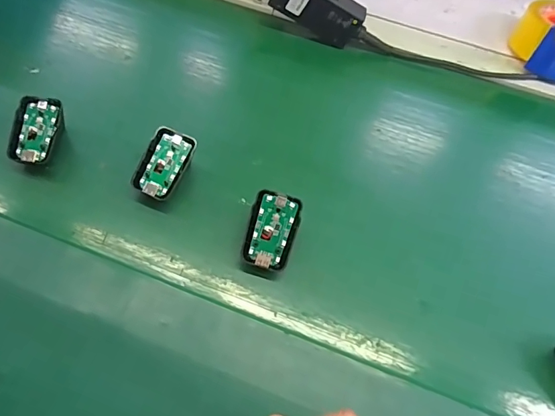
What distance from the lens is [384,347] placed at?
1.314ft

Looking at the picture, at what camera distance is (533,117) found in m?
0.671

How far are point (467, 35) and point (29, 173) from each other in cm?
59.5

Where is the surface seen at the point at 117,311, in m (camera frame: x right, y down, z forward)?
(-0.142, 0.091, 0.378)

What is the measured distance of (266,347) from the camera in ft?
1.214

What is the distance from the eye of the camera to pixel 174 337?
355mm

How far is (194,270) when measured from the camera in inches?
15.75

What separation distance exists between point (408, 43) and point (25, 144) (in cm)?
50.2

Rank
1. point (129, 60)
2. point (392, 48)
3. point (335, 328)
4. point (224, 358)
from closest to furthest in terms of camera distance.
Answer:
point (224, 358) < point (335, 328) < point (129, 60) < point (392, 48)

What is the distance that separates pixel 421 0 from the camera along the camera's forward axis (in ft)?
2.172

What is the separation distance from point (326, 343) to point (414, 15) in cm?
48.8

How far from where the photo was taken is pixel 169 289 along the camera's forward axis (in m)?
0.379

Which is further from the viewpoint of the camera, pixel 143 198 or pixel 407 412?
pixel 143 198

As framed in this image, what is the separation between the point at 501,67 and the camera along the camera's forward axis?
607 mm

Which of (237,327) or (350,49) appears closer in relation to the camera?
(237,327)

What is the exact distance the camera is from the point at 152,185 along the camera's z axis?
0.412 m

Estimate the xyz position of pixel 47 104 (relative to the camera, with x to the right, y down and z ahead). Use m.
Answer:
(-0.235, -0.106, 0.417)

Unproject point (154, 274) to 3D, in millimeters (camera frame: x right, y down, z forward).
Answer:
(-113, 60, 391)

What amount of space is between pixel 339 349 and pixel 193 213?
181 millimetres

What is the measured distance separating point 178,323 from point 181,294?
0.086ft

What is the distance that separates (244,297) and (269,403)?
0.087m

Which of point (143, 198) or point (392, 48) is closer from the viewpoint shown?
point (143, 198)

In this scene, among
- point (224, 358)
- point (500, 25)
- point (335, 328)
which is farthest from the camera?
point (500, 25)
